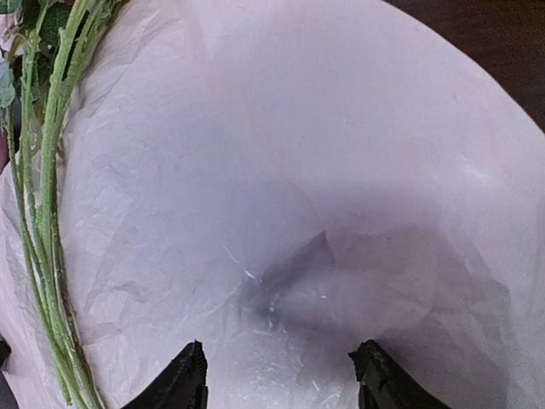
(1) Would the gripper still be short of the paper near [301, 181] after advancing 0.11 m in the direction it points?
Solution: No.
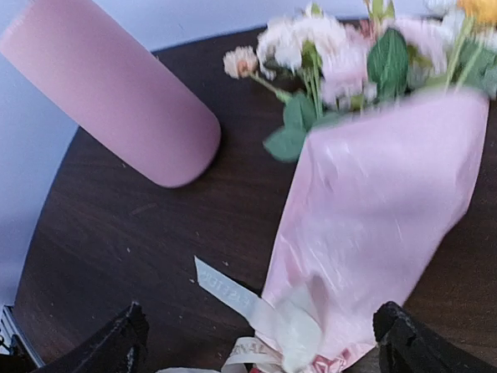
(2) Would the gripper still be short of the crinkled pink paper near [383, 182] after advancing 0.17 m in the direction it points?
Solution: No.
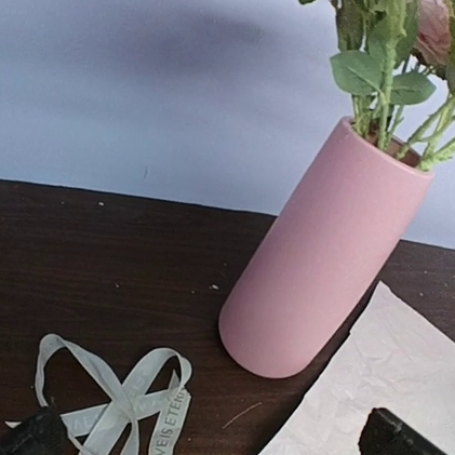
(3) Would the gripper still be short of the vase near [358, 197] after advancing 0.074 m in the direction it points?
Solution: Yes.
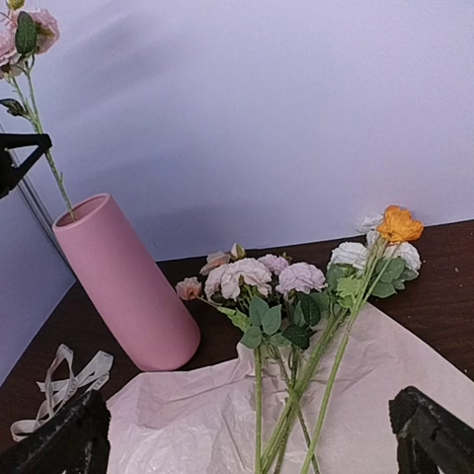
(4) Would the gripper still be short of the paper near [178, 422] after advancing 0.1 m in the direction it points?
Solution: Yes.
